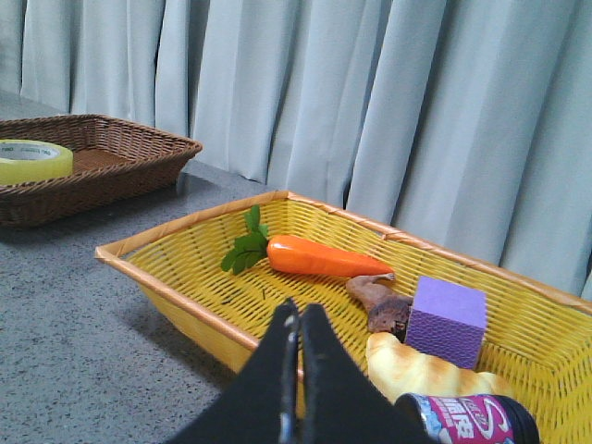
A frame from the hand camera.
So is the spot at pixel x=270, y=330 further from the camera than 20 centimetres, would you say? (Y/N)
N

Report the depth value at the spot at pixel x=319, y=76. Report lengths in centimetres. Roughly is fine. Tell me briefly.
The estimated depth of the spot at pixel x=319, y=76 from the camera is 67 centimetres.

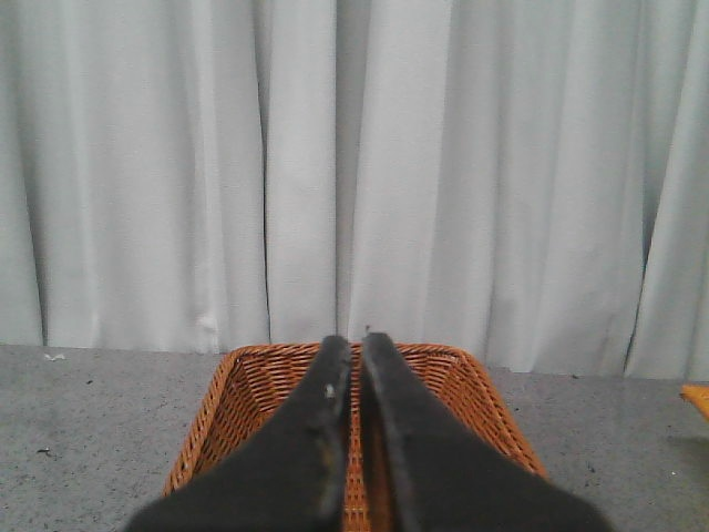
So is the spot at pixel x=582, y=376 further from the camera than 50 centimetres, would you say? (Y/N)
Y

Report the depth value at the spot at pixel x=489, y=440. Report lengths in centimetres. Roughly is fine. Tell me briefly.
The estimated depth of the spot at pixel x=489, y=440 from the camera is 43 centimetres.

